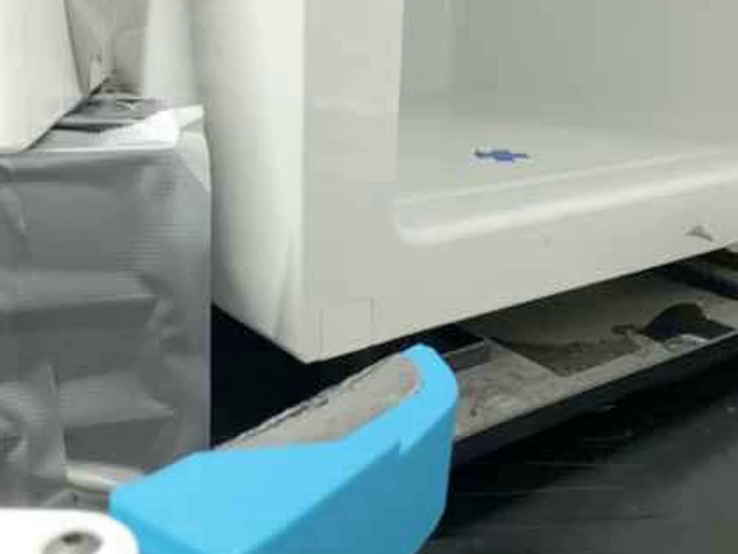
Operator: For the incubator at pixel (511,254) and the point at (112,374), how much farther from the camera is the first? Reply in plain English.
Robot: Just about 2.5 inches.
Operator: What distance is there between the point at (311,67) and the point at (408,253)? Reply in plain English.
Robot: My estimate is 2.6 inches.
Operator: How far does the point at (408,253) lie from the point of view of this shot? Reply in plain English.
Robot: The camera is 9.4 inches from the point at (408,253).
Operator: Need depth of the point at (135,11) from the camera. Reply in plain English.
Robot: Looks like 11.1 inches.
